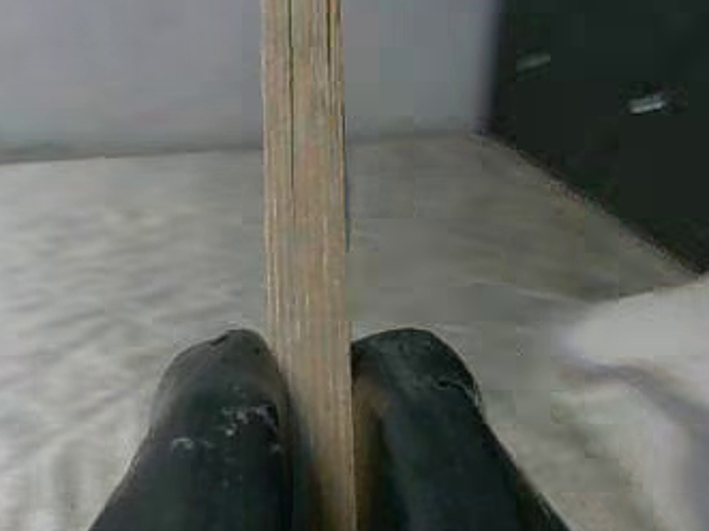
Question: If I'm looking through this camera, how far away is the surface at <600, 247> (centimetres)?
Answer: around 110.2 cm

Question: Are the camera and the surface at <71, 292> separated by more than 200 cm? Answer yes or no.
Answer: no

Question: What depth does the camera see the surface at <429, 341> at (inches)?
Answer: around 3.5 in

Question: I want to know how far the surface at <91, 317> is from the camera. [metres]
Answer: around 0.887 m

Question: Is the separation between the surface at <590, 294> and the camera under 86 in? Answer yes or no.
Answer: yes

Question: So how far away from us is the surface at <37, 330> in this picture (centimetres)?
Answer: around 85.9 cm

